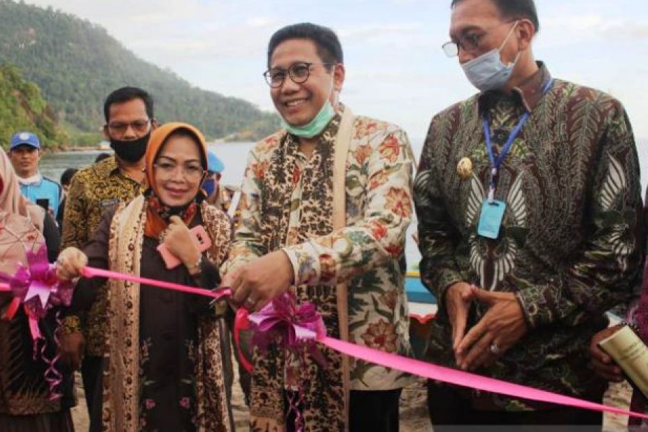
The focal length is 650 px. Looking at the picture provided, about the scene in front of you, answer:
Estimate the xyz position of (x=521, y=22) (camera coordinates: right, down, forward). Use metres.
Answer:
(0.69, -0.68, 2.27)

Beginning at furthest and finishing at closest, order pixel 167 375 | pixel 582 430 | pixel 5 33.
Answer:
pixel 5 33
pixel 167 375
pixel 582 430

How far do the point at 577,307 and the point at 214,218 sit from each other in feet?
5.50

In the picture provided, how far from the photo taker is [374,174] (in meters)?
2.40

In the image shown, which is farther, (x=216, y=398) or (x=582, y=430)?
(x=216, y=398)

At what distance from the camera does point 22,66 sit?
153 ft

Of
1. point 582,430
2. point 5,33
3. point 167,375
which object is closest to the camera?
point 582,430

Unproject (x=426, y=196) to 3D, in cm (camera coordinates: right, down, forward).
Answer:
(38, -7, 245)

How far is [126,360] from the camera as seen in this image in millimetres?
2799

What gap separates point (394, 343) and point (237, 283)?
2.19 ft

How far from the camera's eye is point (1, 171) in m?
3.24

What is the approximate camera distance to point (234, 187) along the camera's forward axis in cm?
1058

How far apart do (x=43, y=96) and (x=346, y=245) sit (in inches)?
1606

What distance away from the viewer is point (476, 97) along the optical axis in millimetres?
2417

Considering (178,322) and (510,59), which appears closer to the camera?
(510,59)

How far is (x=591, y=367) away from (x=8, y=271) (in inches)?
105

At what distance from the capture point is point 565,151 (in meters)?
2.14

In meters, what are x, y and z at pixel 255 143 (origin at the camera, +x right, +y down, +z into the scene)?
(-0.29, -0.31, 2.73)

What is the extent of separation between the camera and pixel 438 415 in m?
2.35

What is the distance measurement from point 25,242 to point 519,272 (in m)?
2.45

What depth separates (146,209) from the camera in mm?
2984

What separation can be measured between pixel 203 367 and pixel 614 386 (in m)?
4.46
